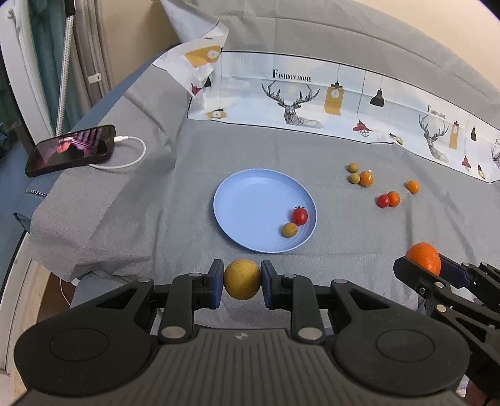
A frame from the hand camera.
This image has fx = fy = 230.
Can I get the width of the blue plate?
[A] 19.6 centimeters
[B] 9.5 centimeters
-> [A] 19.6 centimeters
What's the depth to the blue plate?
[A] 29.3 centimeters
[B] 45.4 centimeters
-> [B] 45.4 centimeters
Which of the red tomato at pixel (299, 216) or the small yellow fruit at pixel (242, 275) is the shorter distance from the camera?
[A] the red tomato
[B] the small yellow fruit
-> [B] the small yellow fruit
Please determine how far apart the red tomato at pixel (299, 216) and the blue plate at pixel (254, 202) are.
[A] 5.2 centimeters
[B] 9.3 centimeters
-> [B] 9.3 centimeters
